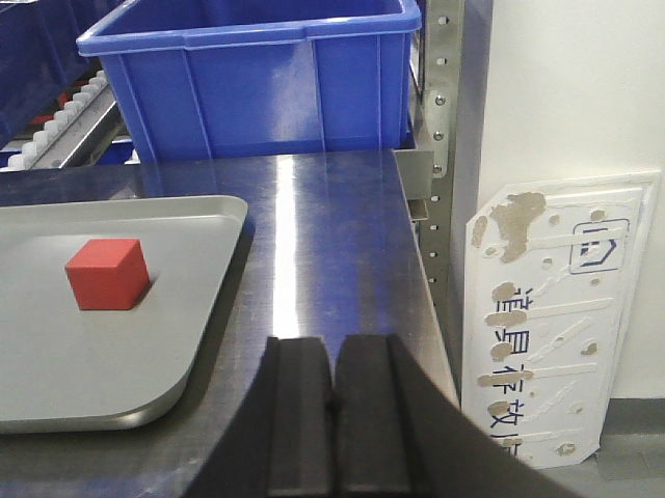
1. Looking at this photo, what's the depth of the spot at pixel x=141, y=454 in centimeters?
That's 25.6 centimetres.
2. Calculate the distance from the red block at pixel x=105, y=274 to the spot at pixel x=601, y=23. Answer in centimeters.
That's roughly 72.8 centimetres.
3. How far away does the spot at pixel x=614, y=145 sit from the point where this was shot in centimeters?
81.7 centimetres from the camera.
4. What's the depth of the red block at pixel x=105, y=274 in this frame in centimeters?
It's about 33.4 centimetres away.
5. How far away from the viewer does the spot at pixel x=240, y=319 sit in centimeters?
33.9 centimetres, roughly.
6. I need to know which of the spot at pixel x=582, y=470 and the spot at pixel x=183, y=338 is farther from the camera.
The spot at pixel x=582, y=470 is deeper.
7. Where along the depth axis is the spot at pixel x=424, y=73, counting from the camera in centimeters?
Approximately 69.1 centimetres.
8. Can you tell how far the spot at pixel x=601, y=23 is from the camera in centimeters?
The depth is 72.6 centimetres.
